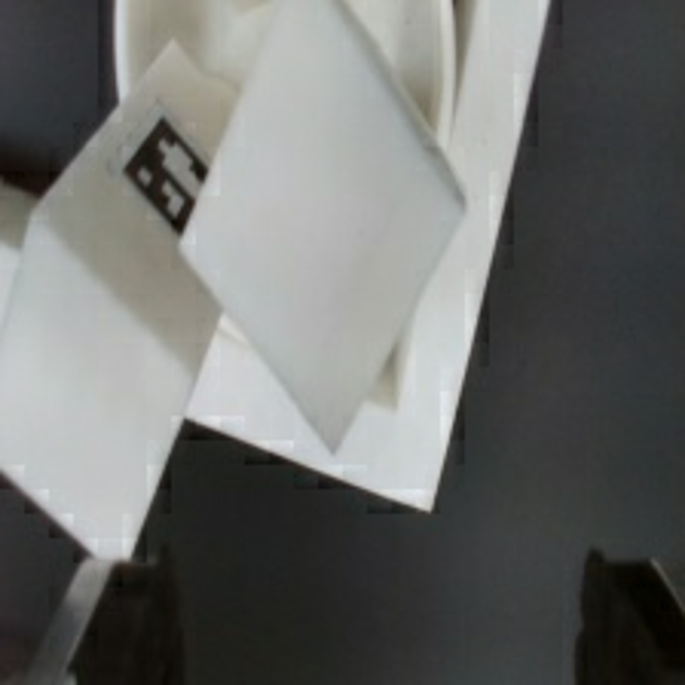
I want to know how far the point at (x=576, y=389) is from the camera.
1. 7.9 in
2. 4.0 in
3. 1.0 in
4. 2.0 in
1
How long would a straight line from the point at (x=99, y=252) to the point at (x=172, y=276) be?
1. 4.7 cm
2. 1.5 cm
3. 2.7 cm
2
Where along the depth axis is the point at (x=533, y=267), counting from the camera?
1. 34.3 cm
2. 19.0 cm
2
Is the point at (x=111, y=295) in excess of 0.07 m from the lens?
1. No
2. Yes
2
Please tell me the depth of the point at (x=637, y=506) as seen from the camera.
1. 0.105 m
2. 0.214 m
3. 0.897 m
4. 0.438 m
2
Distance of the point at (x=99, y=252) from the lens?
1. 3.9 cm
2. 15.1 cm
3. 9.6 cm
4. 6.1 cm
3
